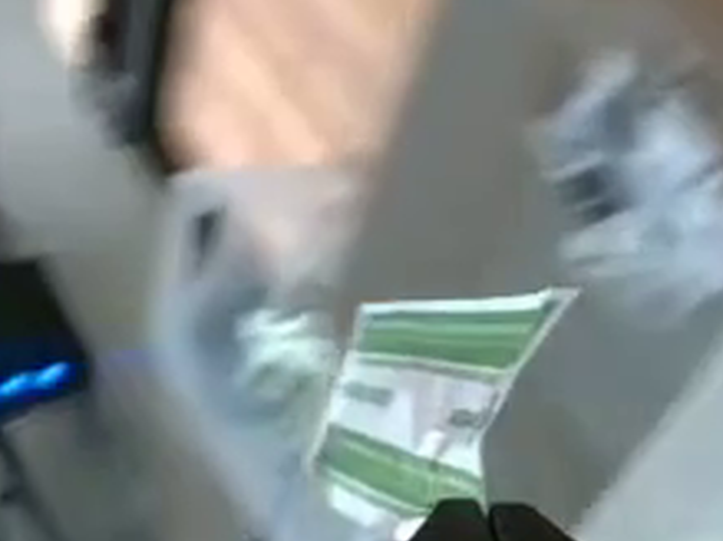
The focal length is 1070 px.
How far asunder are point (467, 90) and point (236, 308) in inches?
10.73

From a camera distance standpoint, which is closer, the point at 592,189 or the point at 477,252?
the point at 592,189

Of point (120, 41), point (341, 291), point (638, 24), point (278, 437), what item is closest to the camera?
point (638, 24)

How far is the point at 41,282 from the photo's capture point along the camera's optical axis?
370.5 centimetres

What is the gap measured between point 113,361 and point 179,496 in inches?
19.25

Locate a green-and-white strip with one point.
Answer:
(440, 404)

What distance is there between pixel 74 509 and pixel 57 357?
1.980 feet

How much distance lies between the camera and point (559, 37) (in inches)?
14.61

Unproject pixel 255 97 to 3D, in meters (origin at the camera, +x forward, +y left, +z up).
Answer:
(0.605, 0.058, 0.094)

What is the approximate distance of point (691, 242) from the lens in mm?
362

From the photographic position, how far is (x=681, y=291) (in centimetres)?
37.2

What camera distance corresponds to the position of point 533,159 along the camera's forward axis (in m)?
0.414

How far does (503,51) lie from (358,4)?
161mm

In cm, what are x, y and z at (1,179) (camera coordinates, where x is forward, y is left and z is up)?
(384.9, 125.7, 31.0)

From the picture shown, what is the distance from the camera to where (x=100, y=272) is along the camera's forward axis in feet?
10.874

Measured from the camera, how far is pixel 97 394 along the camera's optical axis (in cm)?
362.6

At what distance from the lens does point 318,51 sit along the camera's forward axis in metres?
0.544

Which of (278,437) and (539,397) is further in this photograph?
(278,437)
